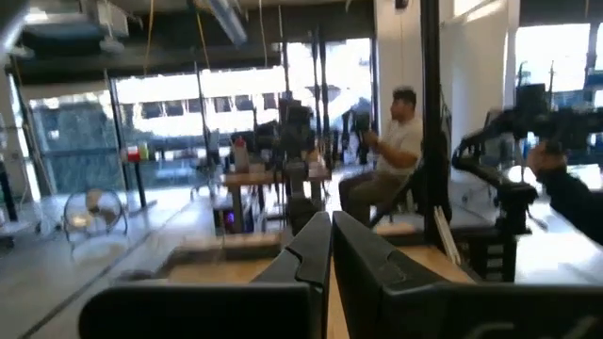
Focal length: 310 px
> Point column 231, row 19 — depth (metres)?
Looks like 3.438 metres.
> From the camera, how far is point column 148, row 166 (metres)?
4.604 metres, roughly.
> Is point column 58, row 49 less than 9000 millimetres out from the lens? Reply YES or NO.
YES.
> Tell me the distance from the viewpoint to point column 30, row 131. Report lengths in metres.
Depth: 4.604 metres.
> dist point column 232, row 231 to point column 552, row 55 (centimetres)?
~479.5 centimetres
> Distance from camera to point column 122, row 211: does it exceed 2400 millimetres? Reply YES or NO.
YES.
